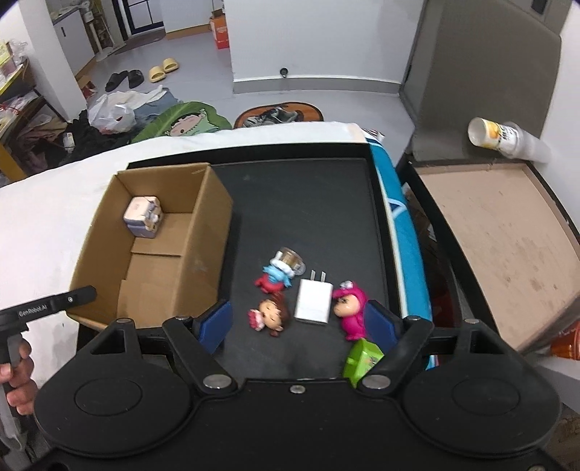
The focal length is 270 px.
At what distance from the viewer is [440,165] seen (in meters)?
0.44

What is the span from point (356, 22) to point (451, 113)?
3.009 feet

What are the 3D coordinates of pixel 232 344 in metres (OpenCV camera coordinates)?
(-0.079, 0.127, 0.296)

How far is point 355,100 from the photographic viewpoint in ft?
4.23

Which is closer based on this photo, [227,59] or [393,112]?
[393,112]

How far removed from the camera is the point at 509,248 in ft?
1.23

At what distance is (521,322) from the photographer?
300mm

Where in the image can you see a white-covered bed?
(46, 202)

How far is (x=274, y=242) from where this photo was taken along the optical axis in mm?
360

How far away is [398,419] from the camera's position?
0.04m

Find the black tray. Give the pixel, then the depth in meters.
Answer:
(307,202), 0.387 meters

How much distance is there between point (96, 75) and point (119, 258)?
100.84 inches

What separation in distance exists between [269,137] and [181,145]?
0.552ft

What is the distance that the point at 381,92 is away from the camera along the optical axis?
1.34 metres

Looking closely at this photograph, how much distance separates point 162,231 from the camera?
0.36 metres

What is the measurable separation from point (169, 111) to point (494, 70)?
143.4 centimetres

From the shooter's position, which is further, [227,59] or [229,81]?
[227,59]

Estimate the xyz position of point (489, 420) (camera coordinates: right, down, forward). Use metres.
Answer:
(0.039, 0.038, 0.035)

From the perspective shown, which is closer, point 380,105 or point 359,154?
point 359,154
